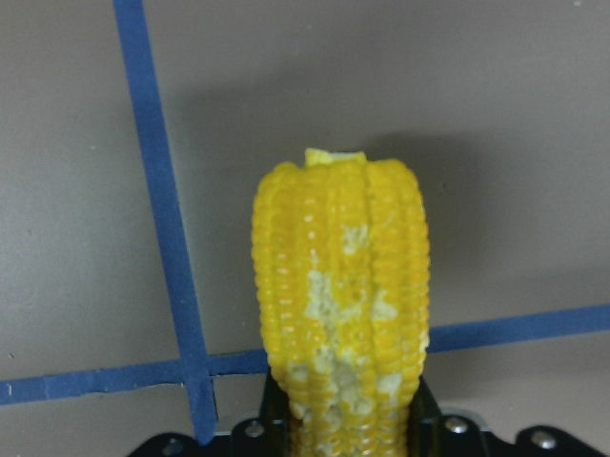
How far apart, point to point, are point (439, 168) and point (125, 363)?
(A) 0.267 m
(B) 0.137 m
B
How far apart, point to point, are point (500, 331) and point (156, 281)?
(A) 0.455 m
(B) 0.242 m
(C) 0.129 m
C
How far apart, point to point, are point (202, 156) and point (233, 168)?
0.012 m
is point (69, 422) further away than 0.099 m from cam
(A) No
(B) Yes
B
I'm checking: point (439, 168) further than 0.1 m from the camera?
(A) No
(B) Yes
B
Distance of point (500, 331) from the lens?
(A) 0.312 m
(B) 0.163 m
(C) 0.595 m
B
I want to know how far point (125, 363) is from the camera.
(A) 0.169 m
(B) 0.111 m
A
